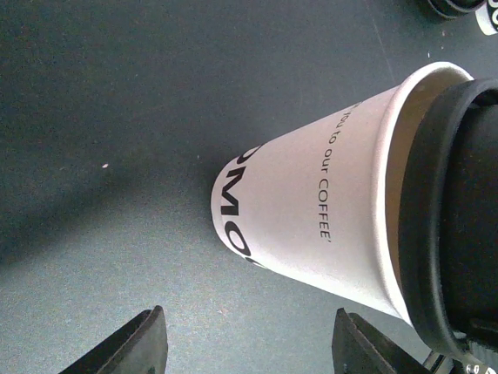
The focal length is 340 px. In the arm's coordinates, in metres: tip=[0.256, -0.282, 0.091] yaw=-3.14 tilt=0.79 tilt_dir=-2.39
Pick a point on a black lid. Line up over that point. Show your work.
Black lid: at (430, 159)
Going straight down, the gripper lands at: (147, 288)
Offset right in the picture ≈ 0.029 m
Offset up in the picture ≈ 0.046 m
Picture right, in the arm's axes = (cos(yaw), sin(yaw)) = (cos(-3.14), sin(-3.14)) = (-1.000, -0.002)
Picture up, in the arm's axes = (-sin(yaw), cos(yaw)) = (0.002, -1.000)
Move = offset right × picture right + offset up × picture up = 0.029 × (-1.000, -0.002) + 0.046 × (0.002, -1.000) = (-0.029, -0.046) m
Target = tip + move = (0.256, -0.282) + (-0.029, -0.046) = (0.227, -0.328) m
Length of the move = √((-0.029)² + (-0.046)²) = 0.054 m
Lined up before moving (within 0.02 m)? 0.054 ≥ 0.02, so no
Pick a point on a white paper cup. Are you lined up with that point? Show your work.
White paper cup: at (304, 205)
Going straight down, the gripper lands at: (147, 288)
Offset right in the picture ≈ 0.023 m
Offset up in the picture ≈ 0.036 m
Picture right, in the arm's axes = (cos(yaw), sin(yaw)) = (cos(-3.14), sin(-3.14)) = (-1.000, -0.002)
Picture up, in the arm's axes = (-sin(yaw), cos(yaw)) = (0.002, -1.000)
Move = offset right × picture right + offset up × picture up = 0.023 × (-1.000, -0.002) + 0.036 × (0.002, -1.000) = (-0.023, -0.036) m
Target = tip + move = (0.256, -0.282) + (-0.023, -0.036) = (0.233, -0.318) m
Length of the move = √((-0.023)² + (-0.036)²) = 0.043 m
Lined up (within 0.02 m)? 0.043 ≥ 0.02, so no
